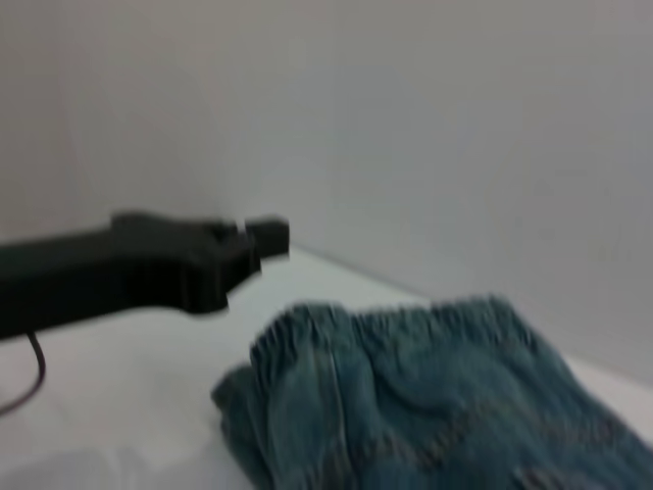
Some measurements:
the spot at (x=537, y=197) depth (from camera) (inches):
18
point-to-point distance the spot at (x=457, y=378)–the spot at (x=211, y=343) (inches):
10
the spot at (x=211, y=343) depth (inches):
18
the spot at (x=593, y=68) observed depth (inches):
16
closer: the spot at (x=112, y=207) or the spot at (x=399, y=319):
spot at (x=399, y=319)
